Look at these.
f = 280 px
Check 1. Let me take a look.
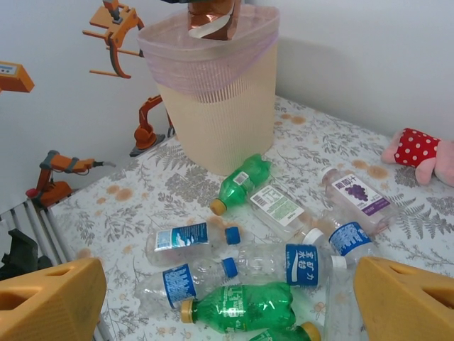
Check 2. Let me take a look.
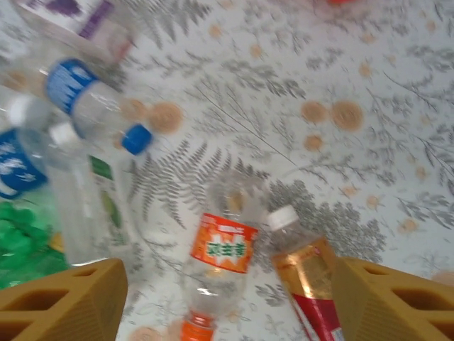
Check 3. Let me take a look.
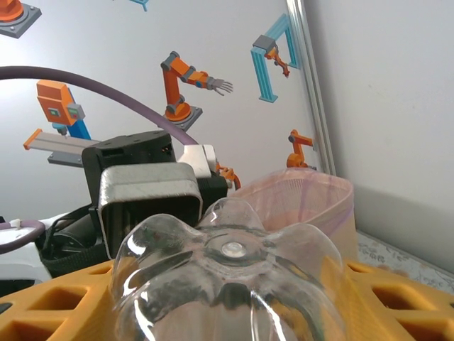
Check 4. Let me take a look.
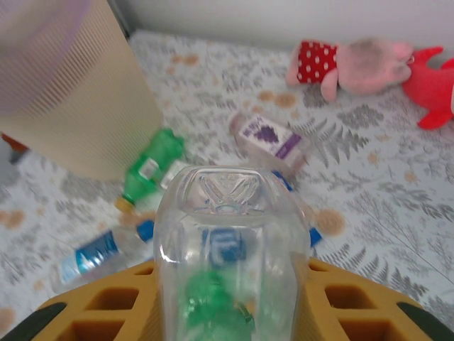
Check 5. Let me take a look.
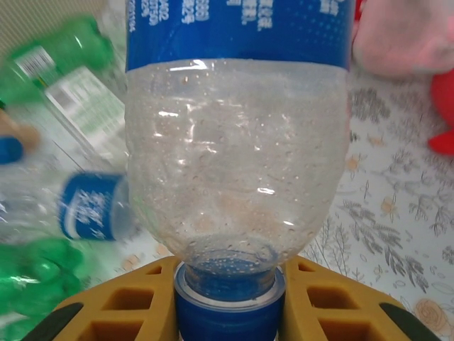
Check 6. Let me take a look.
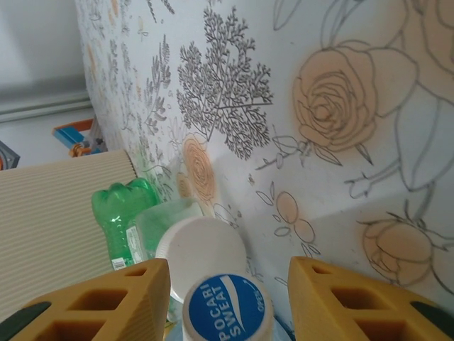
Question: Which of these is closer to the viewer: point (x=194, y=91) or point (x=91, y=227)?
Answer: point (x=194, y=91)

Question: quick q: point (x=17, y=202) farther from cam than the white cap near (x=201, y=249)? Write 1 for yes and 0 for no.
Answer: 1

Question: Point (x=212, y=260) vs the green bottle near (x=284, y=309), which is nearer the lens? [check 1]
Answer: The green bottle near (x=284, y=309) is closer to the camera.

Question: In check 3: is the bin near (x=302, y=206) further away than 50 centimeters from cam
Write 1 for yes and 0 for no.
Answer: 1

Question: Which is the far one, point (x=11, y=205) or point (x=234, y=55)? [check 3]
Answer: My answer is point (x=234, y=55).

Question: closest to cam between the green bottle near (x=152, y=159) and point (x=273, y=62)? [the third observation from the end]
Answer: It's the green bottle near (x=152, y=159).

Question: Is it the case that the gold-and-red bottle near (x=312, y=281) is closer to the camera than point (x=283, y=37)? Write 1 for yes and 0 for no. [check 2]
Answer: 1

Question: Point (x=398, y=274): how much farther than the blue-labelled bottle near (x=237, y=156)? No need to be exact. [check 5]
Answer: 22 centimeters.

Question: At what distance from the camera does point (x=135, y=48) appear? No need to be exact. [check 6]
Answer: Roughly 21 centimeters.

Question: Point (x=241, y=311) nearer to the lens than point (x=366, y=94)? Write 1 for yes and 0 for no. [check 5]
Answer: 1

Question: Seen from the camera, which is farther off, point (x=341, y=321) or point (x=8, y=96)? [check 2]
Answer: That's point (x=8, y=96).

